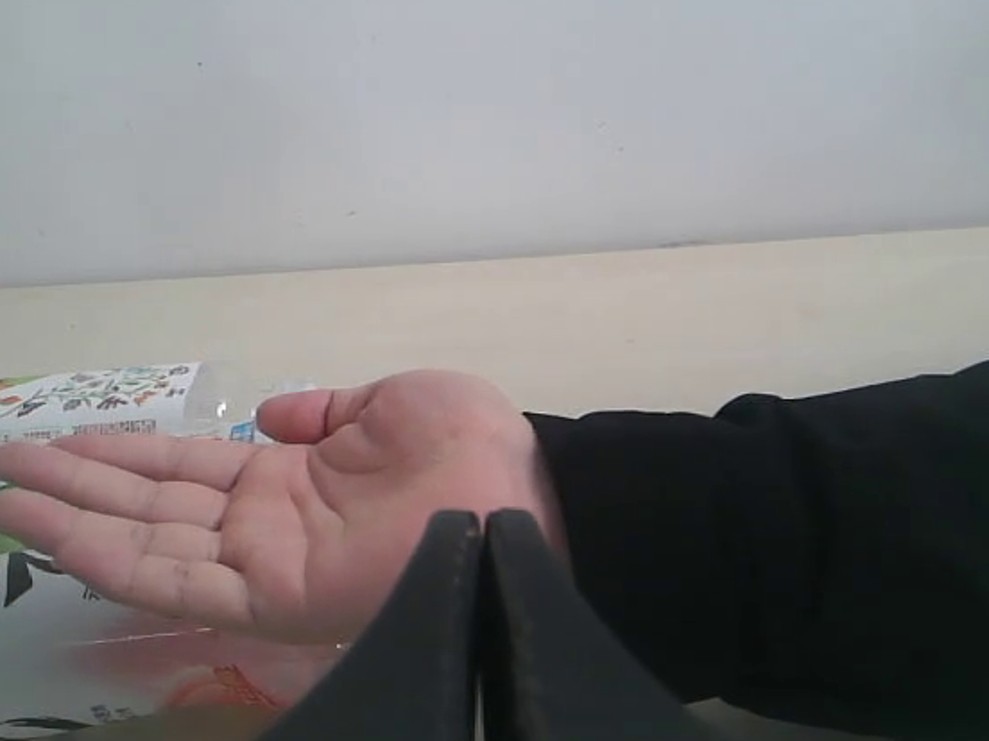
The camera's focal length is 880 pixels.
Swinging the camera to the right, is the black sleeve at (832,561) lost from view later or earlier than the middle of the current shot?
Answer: later
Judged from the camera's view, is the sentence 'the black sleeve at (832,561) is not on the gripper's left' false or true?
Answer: true
